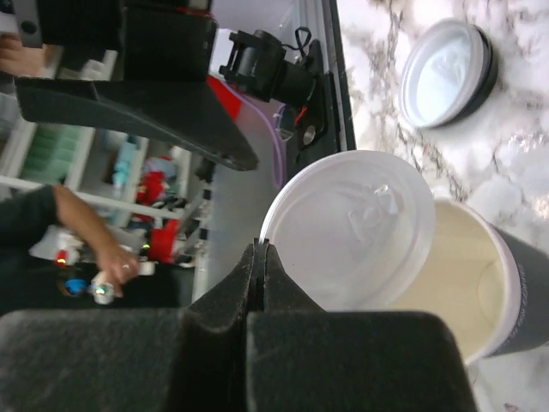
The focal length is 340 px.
- depth of point (68, 233) (mm): 996
- depth of point (23, 149) (mm): 1872
- depth of point (208, 199) (mm): 935
- depth of point (141, 82) (mm): 186
